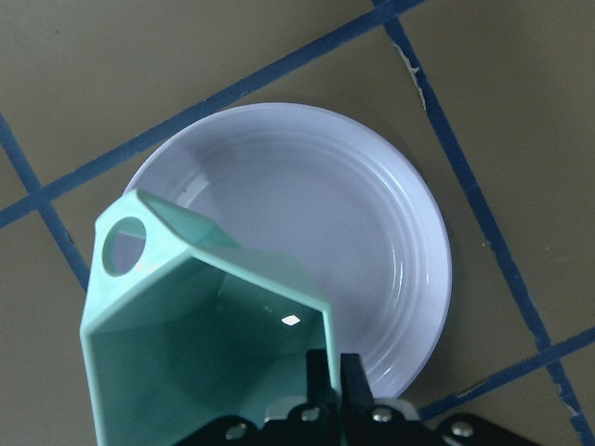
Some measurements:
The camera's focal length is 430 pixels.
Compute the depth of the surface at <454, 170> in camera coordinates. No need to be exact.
26 centimeters
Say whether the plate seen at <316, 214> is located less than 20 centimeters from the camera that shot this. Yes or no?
no
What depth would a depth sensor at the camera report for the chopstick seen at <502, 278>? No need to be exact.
chopstick not found
